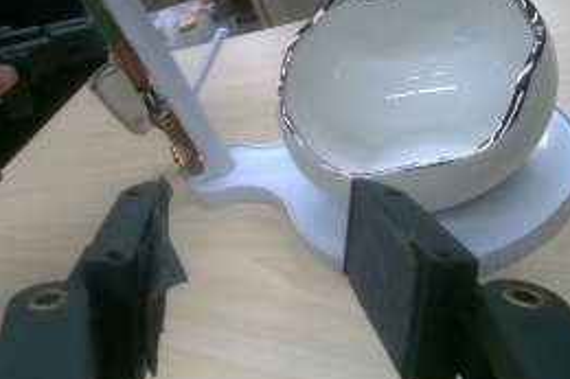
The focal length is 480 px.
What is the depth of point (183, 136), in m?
0.353
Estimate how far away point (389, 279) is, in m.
0.082
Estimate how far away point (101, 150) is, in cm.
53.6
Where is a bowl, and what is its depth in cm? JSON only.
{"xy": [419, 79], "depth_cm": 27.9}
